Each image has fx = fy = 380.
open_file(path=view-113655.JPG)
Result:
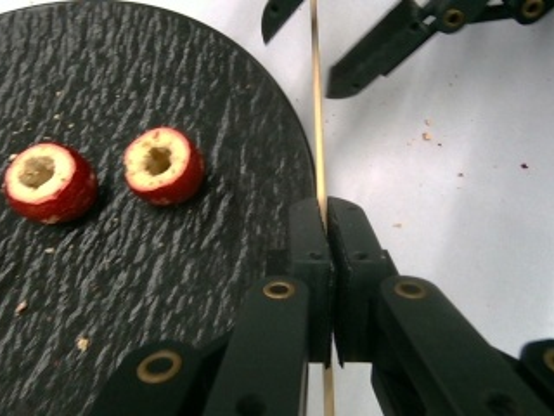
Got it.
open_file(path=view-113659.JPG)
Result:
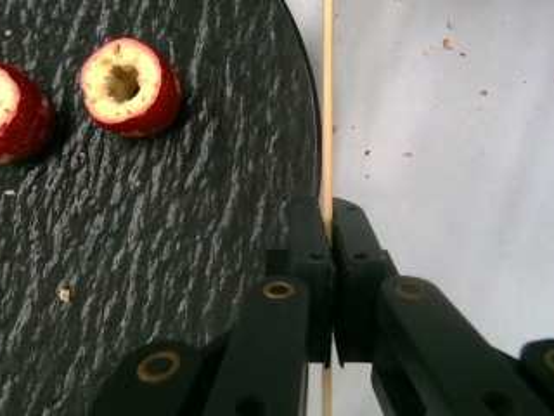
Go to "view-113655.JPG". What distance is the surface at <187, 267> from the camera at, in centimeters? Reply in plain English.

Seen from the camera, the surface at <187, 267> lies at a depth of 14.2 centimetres.

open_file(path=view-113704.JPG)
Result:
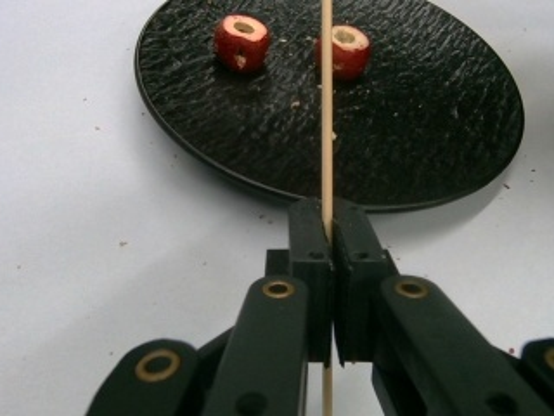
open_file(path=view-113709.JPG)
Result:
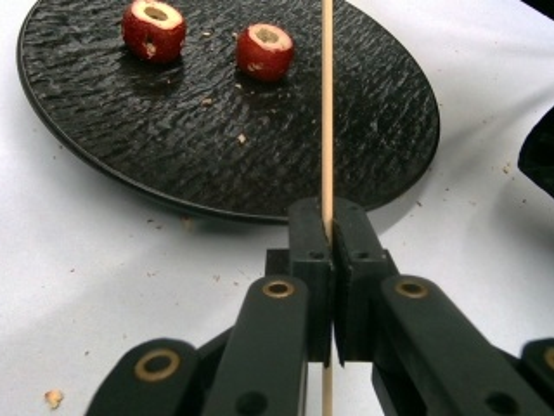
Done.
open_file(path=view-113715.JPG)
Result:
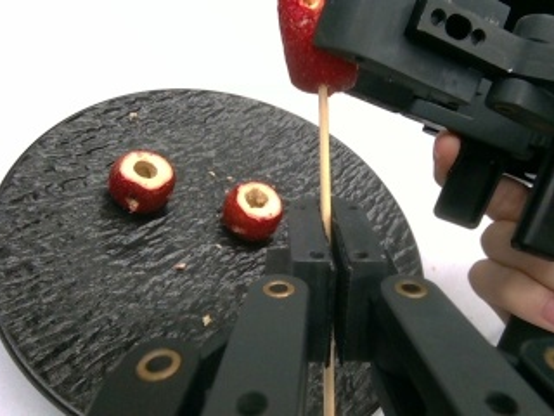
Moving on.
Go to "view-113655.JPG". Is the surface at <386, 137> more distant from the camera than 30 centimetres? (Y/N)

N.

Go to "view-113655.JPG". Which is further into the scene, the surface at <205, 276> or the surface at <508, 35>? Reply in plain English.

Given the surface at <205, 276> and the surface at <508, 35>, the farther one from the lens is the surface at <508, 35>.

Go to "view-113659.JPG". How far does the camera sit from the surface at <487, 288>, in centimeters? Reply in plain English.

From the lens, the surface at <487, 288> is about 13.2 centimetres away.

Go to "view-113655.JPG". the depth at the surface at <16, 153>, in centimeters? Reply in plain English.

Judging by eye, the surface at <16, 153> is 16.4 centimetres from the camera.

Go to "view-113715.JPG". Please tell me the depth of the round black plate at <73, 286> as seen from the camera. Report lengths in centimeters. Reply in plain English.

The depth of the round black plate at <73, 286> is 15.1 centimetres.

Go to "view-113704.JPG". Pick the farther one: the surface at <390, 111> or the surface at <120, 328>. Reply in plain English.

When the surface at <390, 111> and the surface at <120, 328> are compared by camera distance, the farther is the surface at <390, 111>.

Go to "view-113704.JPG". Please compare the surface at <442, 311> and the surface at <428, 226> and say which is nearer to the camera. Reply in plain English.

Of the two, the surface at <442, 311> and the surface at <428, 226>, the one nearest the camera is the surface at <442, 311>.

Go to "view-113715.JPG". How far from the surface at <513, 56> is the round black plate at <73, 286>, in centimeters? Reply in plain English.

The segment joining the round black plate at <73, 286> and the surface at <513, 56> has a length of 16.4 centimetres.

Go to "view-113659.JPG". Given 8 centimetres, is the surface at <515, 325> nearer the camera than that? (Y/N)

N.

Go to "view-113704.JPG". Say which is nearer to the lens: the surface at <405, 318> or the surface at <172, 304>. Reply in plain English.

Of the surface at <405, 318> and the surface at <172, 304>, the one in front from the camera's view is the surface at <405, 318>.

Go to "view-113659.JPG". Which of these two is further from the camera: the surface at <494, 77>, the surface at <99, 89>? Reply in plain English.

Of the surface at <494, 77> and the surface at <99, 89>, the camera is farther from the surface at <494, 77>.

